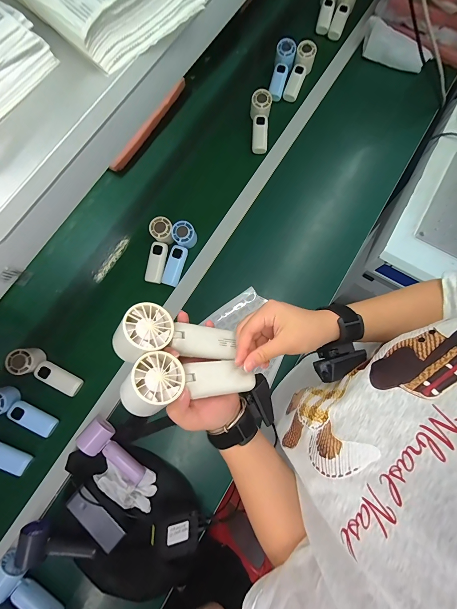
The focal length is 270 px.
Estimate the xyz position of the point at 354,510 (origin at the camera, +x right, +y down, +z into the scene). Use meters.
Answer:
(0.106, 0.174, 0.228)

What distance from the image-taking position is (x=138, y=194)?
30.22 inches

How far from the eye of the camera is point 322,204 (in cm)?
73.3

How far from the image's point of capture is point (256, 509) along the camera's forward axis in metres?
0.329

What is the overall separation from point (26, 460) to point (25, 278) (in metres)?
0.509

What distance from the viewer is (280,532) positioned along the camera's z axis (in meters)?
0.317

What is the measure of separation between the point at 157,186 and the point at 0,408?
661 millimetres

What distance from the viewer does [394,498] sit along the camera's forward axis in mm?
204

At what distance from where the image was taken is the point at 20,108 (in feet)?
0.743

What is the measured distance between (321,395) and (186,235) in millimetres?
449

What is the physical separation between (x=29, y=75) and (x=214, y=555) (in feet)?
3.036

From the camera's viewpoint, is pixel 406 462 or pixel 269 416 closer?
pixel 406 462

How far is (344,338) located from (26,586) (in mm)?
728

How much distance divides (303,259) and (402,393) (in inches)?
20.94

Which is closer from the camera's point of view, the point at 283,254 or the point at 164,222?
the point at 164,222

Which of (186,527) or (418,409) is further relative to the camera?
(186,527)

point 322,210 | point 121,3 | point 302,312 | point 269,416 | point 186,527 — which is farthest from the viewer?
point 322,210

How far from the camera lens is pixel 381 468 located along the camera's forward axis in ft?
0.752

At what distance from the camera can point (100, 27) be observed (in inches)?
8.10

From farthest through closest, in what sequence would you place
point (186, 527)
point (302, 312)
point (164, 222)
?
point (164, 222) > point (186, 527) > point (302, 312)

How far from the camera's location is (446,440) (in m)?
0.217

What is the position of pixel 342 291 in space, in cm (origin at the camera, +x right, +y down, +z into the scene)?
(45.2, -5.2, 106.9)

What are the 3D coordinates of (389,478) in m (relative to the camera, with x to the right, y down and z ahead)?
(0.131, 0.141, 0.219)
